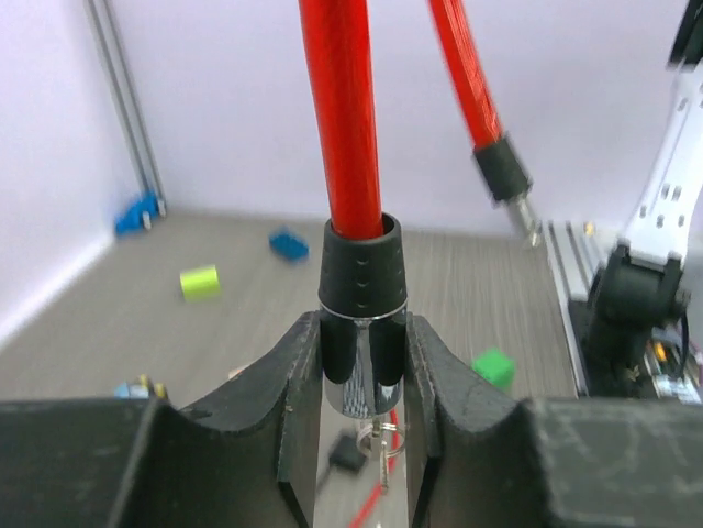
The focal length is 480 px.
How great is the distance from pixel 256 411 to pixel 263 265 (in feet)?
2.24

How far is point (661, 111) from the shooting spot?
2.191ft

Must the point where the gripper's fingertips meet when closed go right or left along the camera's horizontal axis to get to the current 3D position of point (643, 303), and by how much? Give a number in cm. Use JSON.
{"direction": "right", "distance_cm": 28.7}

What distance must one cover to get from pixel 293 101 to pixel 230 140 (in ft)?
0.47

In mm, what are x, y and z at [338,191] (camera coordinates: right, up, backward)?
(-3, 17, -111)

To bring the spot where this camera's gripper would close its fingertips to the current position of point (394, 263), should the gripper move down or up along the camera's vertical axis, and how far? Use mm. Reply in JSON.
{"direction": "up", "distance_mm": 19}

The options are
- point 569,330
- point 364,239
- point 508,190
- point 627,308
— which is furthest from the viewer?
point 569,330

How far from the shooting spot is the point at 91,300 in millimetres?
691

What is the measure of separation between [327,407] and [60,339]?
14.72 inches

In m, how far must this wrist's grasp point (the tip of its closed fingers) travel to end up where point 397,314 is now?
0.03

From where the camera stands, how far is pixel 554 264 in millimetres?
713

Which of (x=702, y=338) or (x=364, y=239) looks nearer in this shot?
(x=364, y=239)

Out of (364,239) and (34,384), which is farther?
(34,384)

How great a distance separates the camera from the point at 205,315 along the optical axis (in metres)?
0.66

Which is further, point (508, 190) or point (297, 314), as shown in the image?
point (297, 314)

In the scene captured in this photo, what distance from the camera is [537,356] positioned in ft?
1.84

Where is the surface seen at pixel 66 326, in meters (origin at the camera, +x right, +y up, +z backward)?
(-0.383, -0.084, -0.649)

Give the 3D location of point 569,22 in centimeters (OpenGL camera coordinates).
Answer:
(29.6, 32.8, -63.0)

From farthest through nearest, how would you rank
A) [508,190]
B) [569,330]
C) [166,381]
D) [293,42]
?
[293,42], [569,330], [166,381], [508,190]

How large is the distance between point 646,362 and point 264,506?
1.937ft

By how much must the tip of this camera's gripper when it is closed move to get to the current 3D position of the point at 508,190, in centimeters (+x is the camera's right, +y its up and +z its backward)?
(6.4, 5.0, -4.9)

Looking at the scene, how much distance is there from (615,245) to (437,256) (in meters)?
0.29

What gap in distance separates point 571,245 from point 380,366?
712mm

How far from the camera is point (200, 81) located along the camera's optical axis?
788 millimetres

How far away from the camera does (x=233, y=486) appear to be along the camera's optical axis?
0.178 ft

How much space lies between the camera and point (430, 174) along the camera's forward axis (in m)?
0.79

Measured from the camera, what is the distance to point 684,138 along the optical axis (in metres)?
0.43
